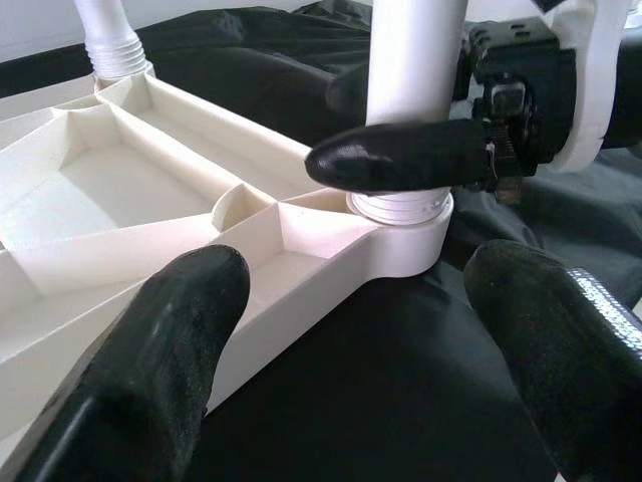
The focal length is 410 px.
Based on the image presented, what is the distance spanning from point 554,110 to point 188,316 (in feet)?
0.447

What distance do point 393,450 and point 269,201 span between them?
0.126 meters

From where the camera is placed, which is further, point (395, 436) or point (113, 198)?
point (113, 198)

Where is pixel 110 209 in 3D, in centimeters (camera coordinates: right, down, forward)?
(-13.5, -1.9, 25.9)

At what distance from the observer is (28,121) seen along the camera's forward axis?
0.280 m

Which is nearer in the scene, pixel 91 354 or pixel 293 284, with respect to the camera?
pixel 91 354

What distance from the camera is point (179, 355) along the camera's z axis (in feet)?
0.218

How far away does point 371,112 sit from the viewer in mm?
176

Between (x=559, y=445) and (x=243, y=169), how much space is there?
24.7 cm

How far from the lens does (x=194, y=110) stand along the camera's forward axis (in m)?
0.313

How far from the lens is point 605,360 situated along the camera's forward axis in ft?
0.198

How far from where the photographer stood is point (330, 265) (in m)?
0.191

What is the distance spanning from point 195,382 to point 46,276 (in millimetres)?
172

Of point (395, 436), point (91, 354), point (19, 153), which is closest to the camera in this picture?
point (91, 354)

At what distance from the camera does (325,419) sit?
0.175m

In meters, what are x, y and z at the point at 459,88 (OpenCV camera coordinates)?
(0.055, -0.062, 0.167)

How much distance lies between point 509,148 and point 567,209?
0.565 ft

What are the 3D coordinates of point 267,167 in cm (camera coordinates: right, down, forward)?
(-3.8, -4.9, 27.6)

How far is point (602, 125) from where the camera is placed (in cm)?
13.6

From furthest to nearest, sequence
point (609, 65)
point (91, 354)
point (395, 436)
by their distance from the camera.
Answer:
point (395, 436), point (609, 65), point (91, 354)

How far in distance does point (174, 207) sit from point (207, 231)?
72 mm

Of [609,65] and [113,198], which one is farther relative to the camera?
[113,198]

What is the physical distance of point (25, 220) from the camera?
9.86 inches
